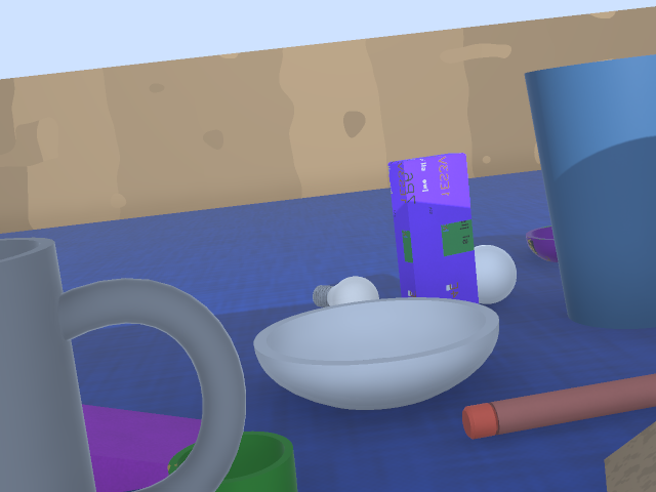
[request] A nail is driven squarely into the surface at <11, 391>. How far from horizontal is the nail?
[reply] 0°
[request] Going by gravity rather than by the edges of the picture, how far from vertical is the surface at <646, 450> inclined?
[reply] 51°
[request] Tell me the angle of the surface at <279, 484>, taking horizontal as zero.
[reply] 89°
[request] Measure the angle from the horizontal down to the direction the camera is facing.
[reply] 9°
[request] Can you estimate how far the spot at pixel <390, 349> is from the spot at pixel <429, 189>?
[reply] 74 millimeters
